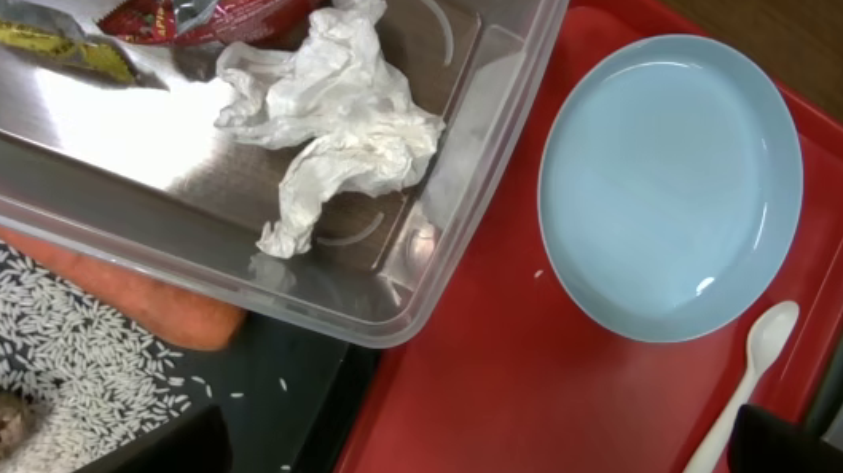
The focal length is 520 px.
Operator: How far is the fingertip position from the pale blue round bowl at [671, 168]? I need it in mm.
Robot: 277mm.
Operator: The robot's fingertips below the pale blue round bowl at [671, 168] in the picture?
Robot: Yes.
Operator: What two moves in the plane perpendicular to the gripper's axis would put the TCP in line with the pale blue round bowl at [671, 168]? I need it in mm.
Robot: Right: 120mm, down: 27mm.
